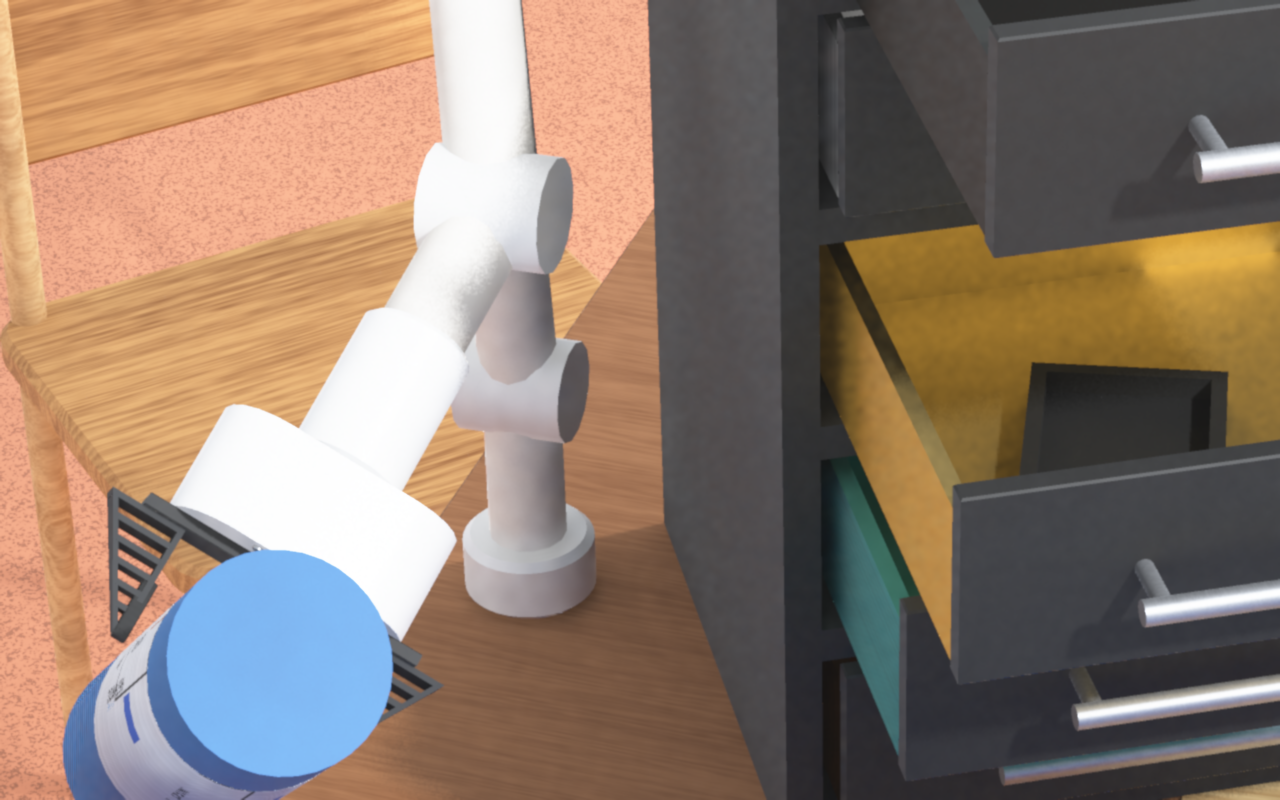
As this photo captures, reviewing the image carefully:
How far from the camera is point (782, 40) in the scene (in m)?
1.704

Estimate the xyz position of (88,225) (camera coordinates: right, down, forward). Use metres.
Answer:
(-0.566, -0.179, 4.210)

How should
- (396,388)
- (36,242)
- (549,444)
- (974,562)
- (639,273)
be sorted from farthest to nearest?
1. (36,242)
2. (639,273)
3. (549,444)
4. (396,388)
5. (974,562)

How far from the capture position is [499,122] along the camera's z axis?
5.856 ft

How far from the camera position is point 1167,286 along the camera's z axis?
1898mm

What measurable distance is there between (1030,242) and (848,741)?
1.494ft

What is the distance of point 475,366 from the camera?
6.717 ft

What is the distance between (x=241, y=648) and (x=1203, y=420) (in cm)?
47.0

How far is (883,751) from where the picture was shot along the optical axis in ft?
6.233

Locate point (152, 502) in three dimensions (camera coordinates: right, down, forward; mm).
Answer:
(-204, 43, 1715)

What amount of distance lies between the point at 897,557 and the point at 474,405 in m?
0.255

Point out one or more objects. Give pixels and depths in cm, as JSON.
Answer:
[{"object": "bottle", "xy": [235, 688], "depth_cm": 155.7}]

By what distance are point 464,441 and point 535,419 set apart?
0.965 meters

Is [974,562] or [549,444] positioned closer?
[974,562]

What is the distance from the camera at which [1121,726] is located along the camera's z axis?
1780 mm

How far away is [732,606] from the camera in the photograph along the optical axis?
1.997 metres

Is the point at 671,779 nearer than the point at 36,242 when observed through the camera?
Yes

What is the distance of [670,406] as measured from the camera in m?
2.103
